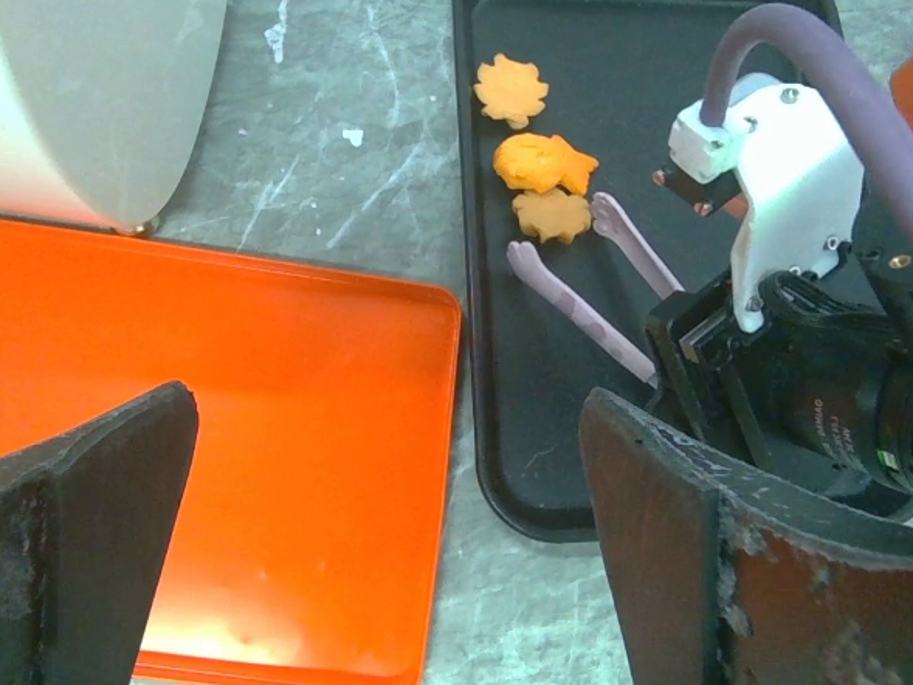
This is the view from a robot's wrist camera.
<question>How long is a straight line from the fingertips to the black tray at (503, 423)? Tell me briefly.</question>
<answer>213 millimeters.</answer>
